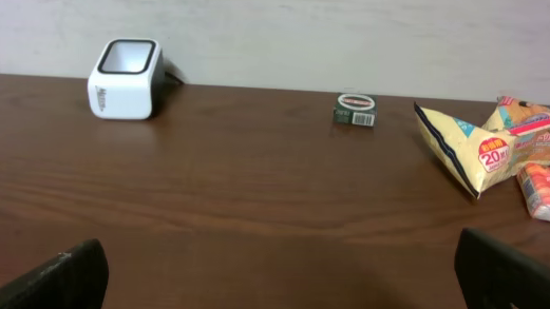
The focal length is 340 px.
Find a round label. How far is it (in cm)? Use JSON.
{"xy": [493, 149], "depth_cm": 36.3}
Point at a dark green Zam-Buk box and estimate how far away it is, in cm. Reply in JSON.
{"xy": [355, 110], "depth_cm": 50.8}
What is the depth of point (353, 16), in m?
0.557
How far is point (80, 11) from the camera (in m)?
0.570
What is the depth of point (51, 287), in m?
0.072
